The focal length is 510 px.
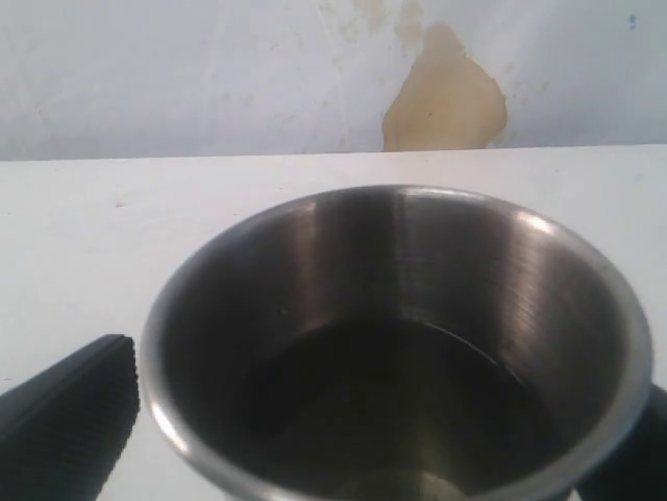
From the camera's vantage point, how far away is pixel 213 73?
1.609 ft

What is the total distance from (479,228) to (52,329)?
25.9 cm

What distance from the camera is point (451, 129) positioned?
0.491m

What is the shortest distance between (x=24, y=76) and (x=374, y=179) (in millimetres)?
369

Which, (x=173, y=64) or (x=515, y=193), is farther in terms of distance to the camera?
(x=173, y=64)

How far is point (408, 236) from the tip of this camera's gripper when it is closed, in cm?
3.8

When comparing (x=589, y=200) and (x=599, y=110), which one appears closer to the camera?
(x=589, y=200)

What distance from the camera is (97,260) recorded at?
35.1cm

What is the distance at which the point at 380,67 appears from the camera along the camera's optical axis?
0.469m

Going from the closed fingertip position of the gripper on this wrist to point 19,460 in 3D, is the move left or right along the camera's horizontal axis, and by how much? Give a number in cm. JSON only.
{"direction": "left", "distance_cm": 4.9}

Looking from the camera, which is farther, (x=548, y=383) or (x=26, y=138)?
(x=26, y=138)

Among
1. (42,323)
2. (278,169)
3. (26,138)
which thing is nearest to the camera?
(42,323)

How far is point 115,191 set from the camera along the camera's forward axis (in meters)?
0.451

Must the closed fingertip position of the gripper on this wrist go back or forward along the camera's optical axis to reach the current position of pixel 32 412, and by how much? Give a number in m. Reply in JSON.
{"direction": "back", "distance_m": 0.038}

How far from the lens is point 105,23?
0.478 metres

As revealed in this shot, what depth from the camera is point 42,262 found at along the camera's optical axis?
35.3cm

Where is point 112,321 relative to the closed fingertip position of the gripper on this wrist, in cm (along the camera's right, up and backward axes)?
(-12.6, -2.1, -17.2)

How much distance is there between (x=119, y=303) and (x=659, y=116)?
1.529 feet

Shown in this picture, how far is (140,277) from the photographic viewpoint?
1.081 feet

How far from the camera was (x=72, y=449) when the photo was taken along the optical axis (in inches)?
3.66

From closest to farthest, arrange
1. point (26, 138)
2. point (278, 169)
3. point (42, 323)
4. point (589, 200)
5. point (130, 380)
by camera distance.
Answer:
point (130, 380) → point (42, 323) → point (589, 200) → point (278, 169) → point (26, 138)

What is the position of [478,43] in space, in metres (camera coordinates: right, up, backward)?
(0.127, 0.159, -0.448)

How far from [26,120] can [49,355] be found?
36.3 centimetres

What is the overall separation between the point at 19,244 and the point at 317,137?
27.2cm

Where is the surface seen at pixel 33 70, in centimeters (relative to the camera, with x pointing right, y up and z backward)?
(-29.4, 15.4, -51.1)

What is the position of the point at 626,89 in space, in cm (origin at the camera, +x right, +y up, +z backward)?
(25.7, 12.0, -45.1)

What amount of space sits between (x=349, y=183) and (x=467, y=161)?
106 mm
